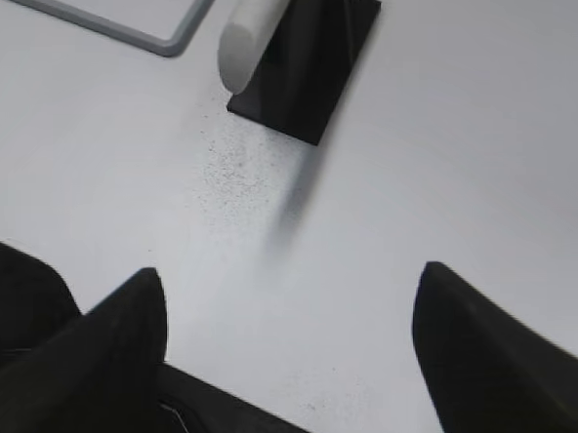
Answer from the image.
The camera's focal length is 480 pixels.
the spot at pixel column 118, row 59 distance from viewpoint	0.392 m.
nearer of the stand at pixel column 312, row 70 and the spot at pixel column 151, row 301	The spot at pixel column 151, row 301.
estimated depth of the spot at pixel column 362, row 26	0.410 m.
